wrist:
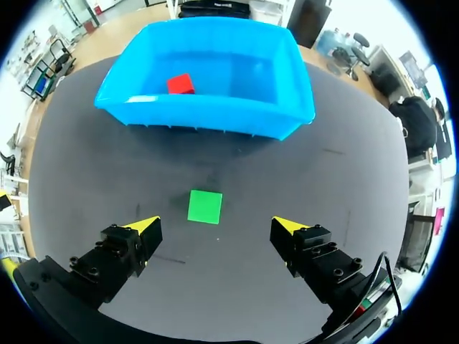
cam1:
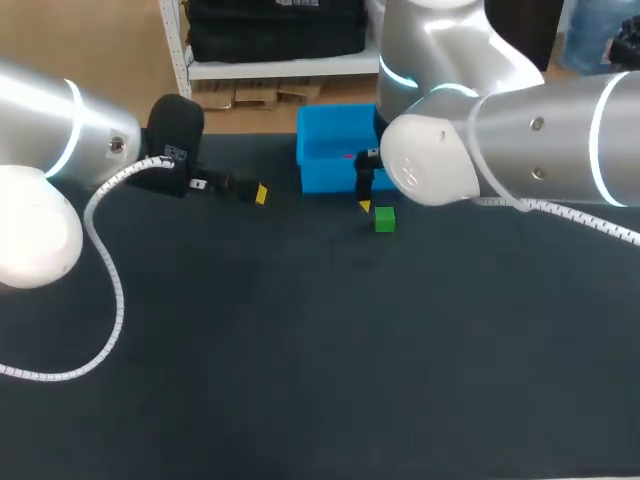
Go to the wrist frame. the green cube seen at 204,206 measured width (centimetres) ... 3.0
